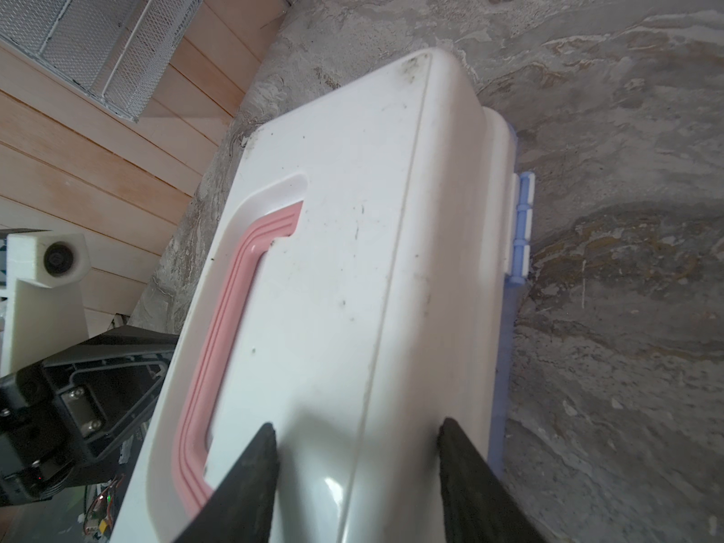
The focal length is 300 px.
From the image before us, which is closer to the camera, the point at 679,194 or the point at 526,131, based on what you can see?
the point at 679,194

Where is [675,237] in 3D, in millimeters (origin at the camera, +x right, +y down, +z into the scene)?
(157, -16, 158)

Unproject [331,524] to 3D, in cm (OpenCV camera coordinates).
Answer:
(-0.8, 6.0, 7.8)

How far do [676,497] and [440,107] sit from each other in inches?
6.95

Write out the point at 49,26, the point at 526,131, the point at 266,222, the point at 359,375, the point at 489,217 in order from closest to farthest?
the point at 359,375, the point at 489,217, the point at 266,222, the point at 526,131, the point at 49,26

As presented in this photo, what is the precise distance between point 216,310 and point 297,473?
91mm

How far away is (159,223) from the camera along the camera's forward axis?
626mm

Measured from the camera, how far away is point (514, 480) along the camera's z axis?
0.163m

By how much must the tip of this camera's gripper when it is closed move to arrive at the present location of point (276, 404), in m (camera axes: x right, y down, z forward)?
(-0.024, -0.007, 0.007)

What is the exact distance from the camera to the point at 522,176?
5.55 inches

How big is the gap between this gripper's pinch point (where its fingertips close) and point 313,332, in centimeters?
3.3

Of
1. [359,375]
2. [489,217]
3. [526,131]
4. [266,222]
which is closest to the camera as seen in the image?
[359,375]

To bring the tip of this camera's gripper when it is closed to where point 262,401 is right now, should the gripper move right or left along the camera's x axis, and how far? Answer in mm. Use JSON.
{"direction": "left", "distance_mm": 31}

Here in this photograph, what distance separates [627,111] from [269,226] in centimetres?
22.1

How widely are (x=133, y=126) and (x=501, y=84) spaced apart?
0.625m

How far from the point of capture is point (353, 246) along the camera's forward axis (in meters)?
0.103

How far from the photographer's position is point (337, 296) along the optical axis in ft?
0.330

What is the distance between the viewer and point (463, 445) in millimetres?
82

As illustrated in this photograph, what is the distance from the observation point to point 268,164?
6.16 inches

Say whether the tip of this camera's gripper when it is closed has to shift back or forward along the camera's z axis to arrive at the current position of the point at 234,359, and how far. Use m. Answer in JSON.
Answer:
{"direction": "forward", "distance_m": 0.031}

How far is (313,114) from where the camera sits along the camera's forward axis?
0.143 meters

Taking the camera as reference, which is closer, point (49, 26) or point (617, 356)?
point (617, 356)

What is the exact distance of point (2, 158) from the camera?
451mm

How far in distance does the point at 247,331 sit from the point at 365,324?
62 mm

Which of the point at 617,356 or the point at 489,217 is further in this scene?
the point at 617,356

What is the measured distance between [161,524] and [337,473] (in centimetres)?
9.4

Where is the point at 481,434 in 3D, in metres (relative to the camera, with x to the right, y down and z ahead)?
(0.042, 0.054, 0.109)
